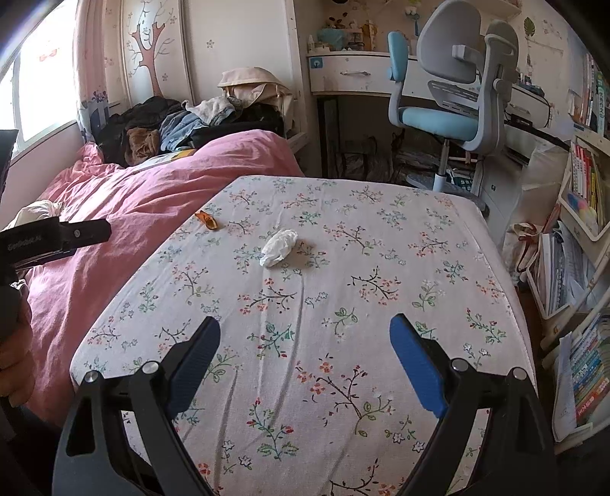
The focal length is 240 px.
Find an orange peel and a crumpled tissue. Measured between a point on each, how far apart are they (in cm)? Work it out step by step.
Orange peel: pixel (208, 221), depth ≈ 34.2 cm
Crumpled tissue: pixel (278, 248), depth ≈ 27.2 cm
Offset in the image plane ≈ 12.8 cm
Depth offset = 34.2 - 27.2 = 7.0 cm
Straight-line distance = √(offset in the image plane² + depth offset²) = √(12.8² + 7.0²) = 14.6 cm
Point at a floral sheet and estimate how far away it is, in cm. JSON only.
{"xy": [343, 305], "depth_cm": 22.2}
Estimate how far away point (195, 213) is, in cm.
36.6
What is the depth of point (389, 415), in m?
0.136
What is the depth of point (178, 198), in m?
0.395
